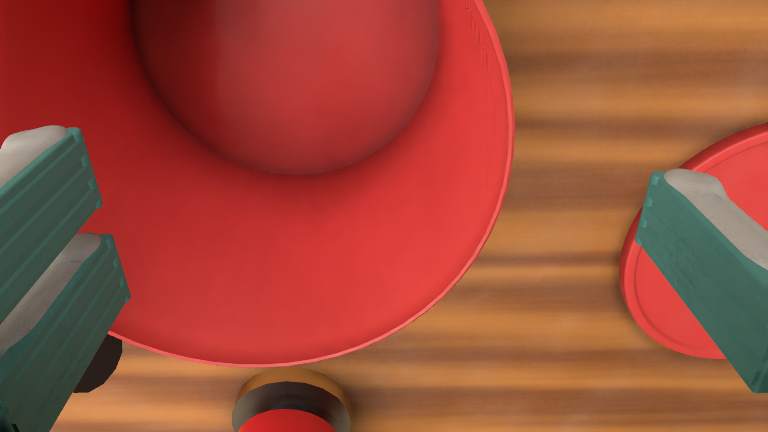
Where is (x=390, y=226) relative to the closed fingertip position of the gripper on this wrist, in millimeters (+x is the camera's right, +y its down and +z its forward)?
(4, 5, 95)

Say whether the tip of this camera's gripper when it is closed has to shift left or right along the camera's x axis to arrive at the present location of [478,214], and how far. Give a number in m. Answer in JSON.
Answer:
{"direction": "right", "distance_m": 0.029}

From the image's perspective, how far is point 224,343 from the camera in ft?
0.639

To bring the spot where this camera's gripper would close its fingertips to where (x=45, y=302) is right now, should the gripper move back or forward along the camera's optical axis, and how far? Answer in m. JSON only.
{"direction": "back", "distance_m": 0.021}

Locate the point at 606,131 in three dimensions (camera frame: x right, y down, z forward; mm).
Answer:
(109, -42, 287)

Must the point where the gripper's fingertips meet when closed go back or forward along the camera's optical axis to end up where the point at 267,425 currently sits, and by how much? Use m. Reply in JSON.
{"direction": "forward", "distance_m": 0.202}

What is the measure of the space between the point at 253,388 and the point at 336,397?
0.051 meters

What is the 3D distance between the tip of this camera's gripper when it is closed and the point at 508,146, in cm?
4.2

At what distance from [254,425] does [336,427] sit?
6.0 centimetres

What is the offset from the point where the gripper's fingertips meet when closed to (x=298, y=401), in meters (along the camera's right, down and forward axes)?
(-0.052, 0.116, 0.231)

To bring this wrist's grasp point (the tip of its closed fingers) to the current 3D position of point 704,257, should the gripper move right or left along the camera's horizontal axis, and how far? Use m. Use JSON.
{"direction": "right", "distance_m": 0.061}

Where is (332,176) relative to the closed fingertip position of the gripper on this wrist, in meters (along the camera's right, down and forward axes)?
(-0.024, -0.018, 0.155)

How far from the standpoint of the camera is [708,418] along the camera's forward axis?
398 mm

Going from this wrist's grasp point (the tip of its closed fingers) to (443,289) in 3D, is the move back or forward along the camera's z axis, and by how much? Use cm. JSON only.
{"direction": "forward", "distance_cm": 4.3}

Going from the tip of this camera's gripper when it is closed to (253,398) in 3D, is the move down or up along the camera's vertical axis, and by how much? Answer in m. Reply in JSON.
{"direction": "down", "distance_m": 0.114}

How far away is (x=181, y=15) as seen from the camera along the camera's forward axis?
0.830 feet

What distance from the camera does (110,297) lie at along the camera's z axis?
13.2 cm

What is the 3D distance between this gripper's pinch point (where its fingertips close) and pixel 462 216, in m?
0.057

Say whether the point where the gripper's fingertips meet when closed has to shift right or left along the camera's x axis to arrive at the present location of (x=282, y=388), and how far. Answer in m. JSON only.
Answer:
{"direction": "left", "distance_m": 0.060}

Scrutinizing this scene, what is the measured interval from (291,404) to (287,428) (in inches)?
1.29
